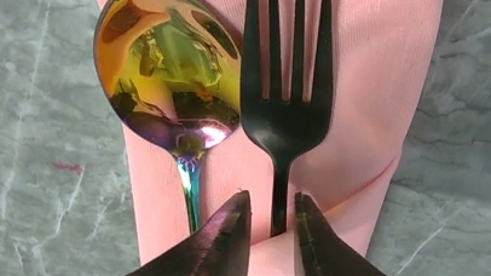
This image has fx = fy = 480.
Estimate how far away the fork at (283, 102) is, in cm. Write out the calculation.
Actual span ≈ 2.5 cm
Edge pixels: (241, 102), (331, 102)
Span in pixels = 331 − 241 = 90 px
Distance from the camera = focal length × actual span / span in pixels = 480 × 2.5 / 90 = 13.3 cm
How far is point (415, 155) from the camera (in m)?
0.151
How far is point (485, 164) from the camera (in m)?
0.147
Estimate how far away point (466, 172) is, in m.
0.150
